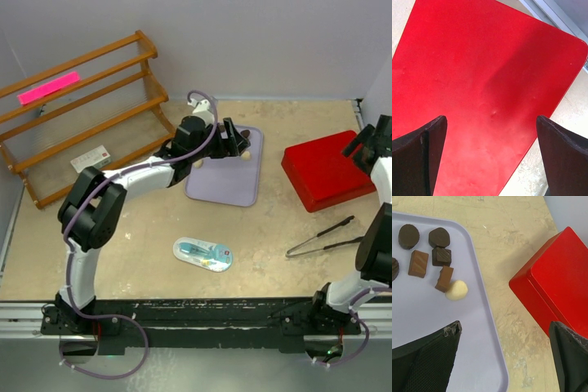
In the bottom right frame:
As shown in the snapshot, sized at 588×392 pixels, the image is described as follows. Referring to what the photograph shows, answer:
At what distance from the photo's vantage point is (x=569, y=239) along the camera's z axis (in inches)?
15.98

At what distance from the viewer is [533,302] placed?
34.3 centimetres

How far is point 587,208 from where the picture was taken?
0.487 m

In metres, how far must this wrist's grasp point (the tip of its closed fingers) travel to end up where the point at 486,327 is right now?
0.160

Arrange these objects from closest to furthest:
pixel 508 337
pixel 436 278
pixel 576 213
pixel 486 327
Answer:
pixel 436 278
pixel 486 327
pixel 508 337
pixel 576 213

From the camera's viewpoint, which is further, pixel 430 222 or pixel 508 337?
pixel 508 337

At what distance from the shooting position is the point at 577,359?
0.090 m

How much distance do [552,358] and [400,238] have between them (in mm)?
355

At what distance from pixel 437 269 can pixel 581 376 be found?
251 mm

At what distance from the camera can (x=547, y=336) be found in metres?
0.381

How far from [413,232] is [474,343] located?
0.186 meters

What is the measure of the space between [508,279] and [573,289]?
0.457ft

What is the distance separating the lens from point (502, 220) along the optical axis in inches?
15.91

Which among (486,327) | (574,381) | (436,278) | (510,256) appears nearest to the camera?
(574,381)

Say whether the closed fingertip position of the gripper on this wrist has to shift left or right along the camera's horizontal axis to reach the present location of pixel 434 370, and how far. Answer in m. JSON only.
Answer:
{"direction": "left", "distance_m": 0.048}

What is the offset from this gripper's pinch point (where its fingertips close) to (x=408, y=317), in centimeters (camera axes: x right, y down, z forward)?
(-12.1, 0.4, 10.1)

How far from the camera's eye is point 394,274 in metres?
0.243

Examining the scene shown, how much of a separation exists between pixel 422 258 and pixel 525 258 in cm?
23.5

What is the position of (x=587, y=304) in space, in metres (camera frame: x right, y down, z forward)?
(0.216, 0.024, 0.361)

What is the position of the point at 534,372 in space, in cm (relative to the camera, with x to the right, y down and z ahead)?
(8.8, 15.5, 33.5)

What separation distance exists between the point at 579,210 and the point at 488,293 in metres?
0.418

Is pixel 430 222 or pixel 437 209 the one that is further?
pixel 437 209

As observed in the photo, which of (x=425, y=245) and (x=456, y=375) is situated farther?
(x=425, y=245)

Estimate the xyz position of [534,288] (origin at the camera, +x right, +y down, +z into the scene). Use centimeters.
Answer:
(8.3, -1.0, 32.0)

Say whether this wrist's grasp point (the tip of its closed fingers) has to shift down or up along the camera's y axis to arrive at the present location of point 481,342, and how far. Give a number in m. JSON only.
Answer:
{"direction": "down", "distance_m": 0.052}

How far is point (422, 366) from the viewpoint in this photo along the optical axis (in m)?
0.094

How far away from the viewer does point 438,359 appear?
111mm
